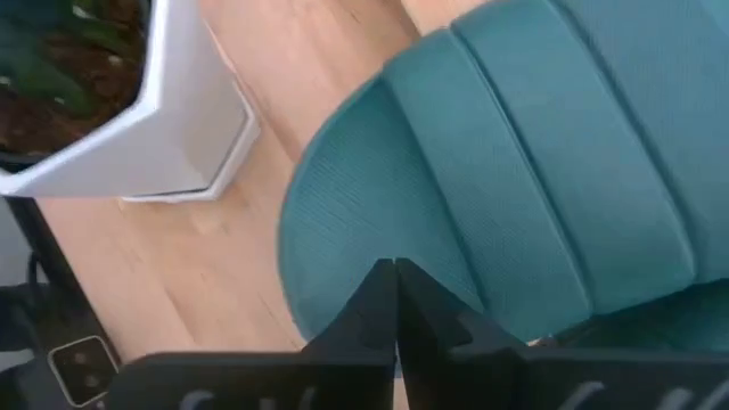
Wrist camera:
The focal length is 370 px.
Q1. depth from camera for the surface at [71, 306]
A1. Approximately 0.287 m

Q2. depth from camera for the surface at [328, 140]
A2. Approximately 0.120 m

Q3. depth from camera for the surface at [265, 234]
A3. Approximately 0.295 m

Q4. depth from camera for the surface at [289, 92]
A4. Approximately 0.303 m

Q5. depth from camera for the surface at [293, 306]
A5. Approximately 0.116 m

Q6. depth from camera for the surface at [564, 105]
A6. Approximately 0.089 m

